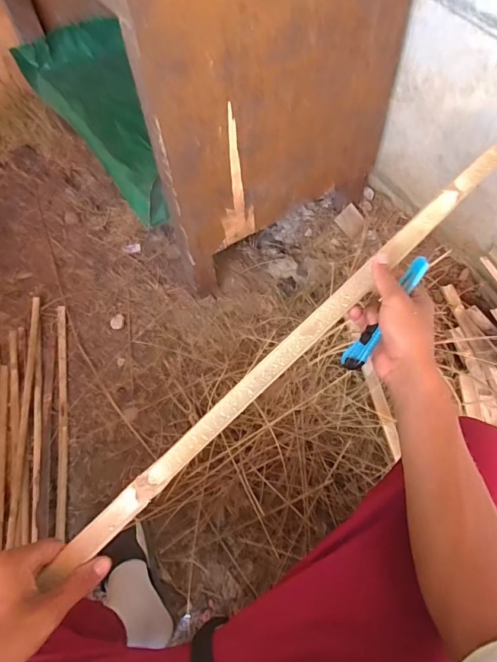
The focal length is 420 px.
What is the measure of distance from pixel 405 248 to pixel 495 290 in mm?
515

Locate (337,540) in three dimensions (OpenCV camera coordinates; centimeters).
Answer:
(9.5, 22.4, 42.4)

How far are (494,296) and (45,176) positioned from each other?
118.9 cm

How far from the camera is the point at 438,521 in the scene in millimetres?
349

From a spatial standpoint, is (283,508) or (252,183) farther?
(252,183)

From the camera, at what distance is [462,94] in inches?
30.22

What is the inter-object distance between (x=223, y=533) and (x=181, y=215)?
23.38 inches

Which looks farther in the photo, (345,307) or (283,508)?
(283,508)

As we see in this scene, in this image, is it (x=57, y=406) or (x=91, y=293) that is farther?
(x=91, y=293)

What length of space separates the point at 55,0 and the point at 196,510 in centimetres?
123.1

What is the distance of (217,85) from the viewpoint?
2.142 ft

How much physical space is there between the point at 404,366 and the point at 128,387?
67.5 centimetres

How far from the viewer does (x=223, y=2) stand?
0.576 m

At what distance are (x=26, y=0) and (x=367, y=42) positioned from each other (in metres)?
0.800

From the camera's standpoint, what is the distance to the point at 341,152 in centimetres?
90.3

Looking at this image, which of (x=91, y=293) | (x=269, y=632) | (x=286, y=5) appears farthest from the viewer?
(x=91, y=293)

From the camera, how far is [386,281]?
414 mm

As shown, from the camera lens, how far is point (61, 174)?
1.227 metres

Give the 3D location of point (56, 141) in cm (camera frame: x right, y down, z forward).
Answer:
(-53.6, -52.7, 127.3)

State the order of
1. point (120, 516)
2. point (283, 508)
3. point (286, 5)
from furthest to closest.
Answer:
point (283, 508)
point (286, 5)
point (120, 516)

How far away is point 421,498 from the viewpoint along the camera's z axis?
365mm

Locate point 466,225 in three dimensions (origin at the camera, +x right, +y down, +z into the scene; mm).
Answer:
(455, -215, 861)

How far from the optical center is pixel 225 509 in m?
0.787
